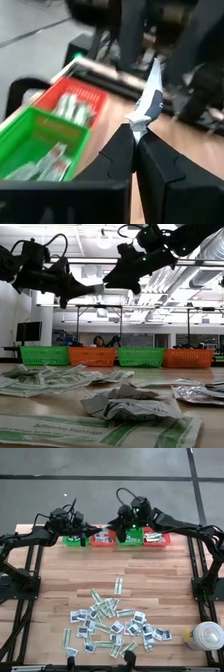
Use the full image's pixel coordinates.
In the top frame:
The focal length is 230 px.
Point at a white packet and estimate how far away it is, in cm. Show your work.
Position in the image: (150, 100)
Edge pixels: (139, 98), (161, 109)
Size in the image = √((161 − 139)² + (109 − 98)²) = 25 px
True size ≈ 1.1 cm
Depth = focal length × true size ÷ size in the image = 230 × 1.1 ÷ 25 = 10.1 cm
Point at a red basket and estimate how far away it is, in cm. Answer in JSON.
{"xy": [75, 100], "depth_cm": 46.7}
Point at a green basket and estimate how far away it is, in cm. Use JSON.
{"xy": [32, 145], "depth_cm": 37.8}
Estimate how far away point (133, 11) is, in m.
0.15
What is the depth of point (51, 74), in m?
2.48
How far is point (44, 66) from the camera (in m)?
2.60
